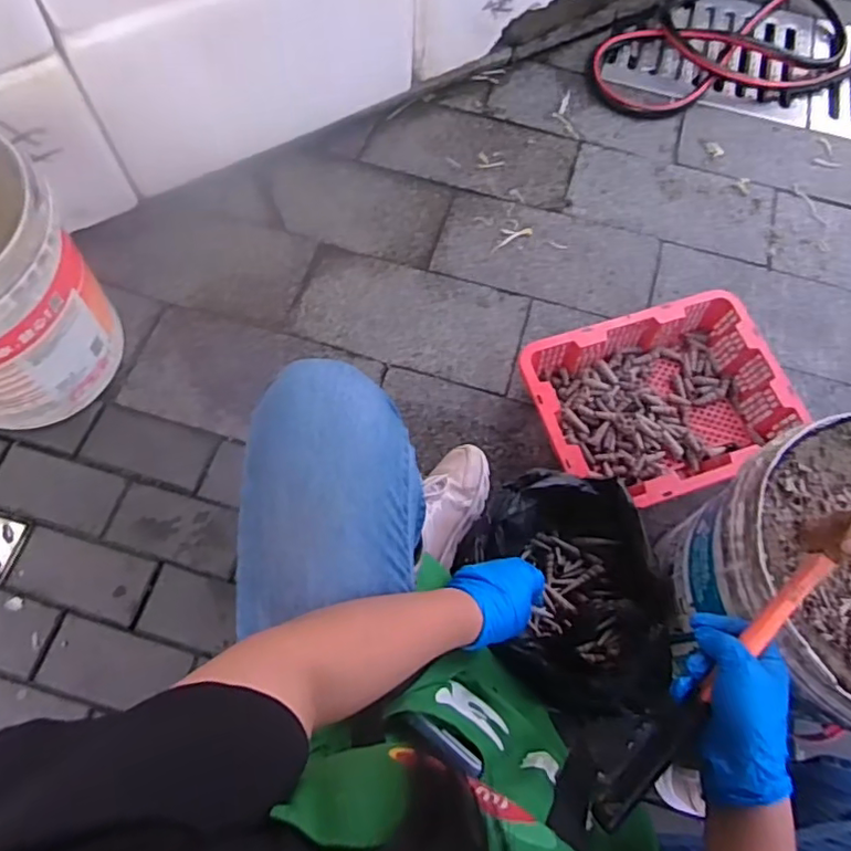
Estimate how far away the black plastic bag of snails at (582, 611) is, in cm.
81.1
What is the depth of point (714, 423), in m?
0.935
